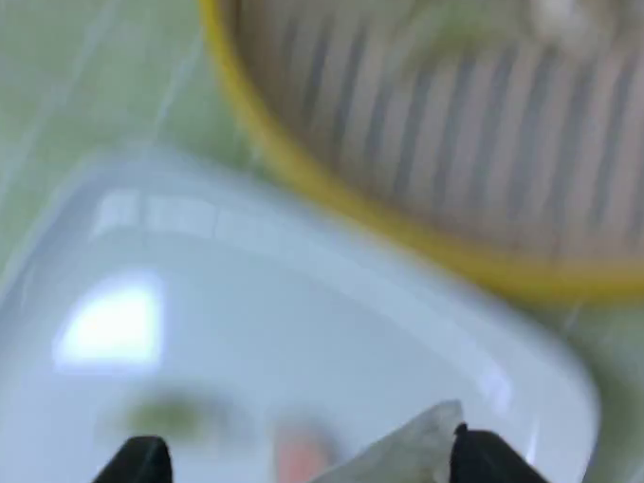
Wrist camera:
Query: How far from the camera would you say the surface at <431, 30> is?
Result: 319 millimetres
Query: Looking at this photo, what's the depth of the surface at <516, 211>?
Result: 315 millimetres
Query: How far is the surface at <585, 166> from me, looking through this camera?
Result: 313 millimetres
